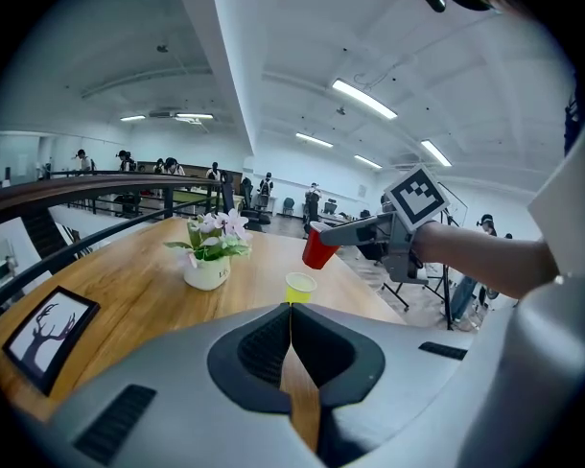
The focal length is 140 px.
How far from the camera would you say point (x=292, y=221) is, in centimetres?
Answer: Around 548.1 centimetres
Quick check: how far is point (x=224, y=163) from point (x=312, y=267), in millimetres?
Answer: Around 5911 millimetres
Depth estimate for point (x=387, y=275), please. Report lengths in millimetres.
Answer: Around 2628 millimetres
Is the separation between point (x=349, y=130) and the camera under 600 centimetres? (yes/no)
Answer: Yes
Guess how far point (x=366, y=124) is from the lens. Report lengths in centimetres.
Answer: Around 324.9 centimetres
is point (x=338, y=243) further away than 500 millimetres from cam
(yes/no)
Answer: No
